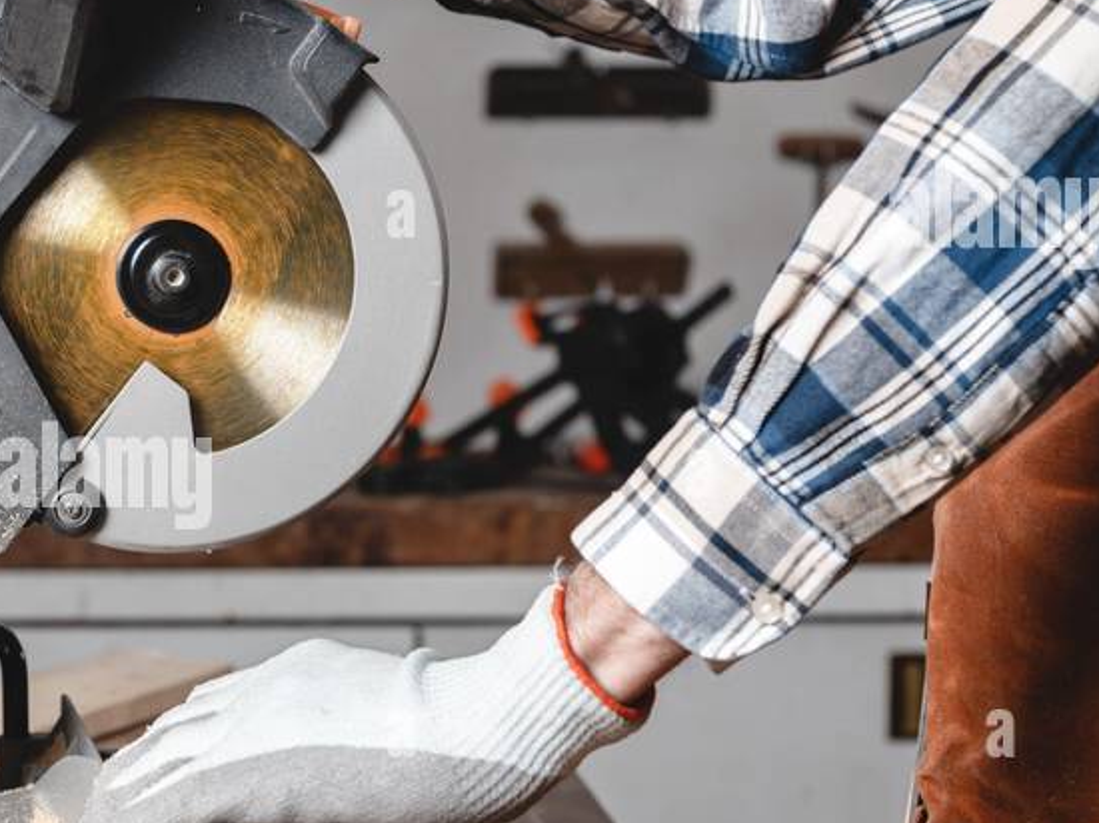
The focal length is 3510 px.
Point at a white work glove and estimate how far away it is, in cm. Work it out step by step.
Position in the image: (360, 744)
Edges: (88, 802), (640, 714)
Apparent size = √((640 − 88)² + (802 − 714)²) = 559 px
Physical size ≈ 24.0 cm
Depth = focal length × physical size ÷ apparent size = 3510 × 24.0 ÷ 559 = 150.7 cm
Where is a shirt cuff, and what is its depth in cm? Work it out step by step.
Position in the image: (710, 546)
Edges: (616, 490), (814, 606)
Apparent size = √((814 − 616)² + (606 − 490)²) = 229 px
Physical size ≈ 9.4 cm
Depth = focal length × physical size ÷ apparent size = 3510 × 9.4 ÷ 229 = 144.1 cm
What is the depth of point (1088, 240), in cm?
141.1
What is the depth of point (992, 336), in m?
1.415
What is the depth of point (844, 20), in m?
1.850
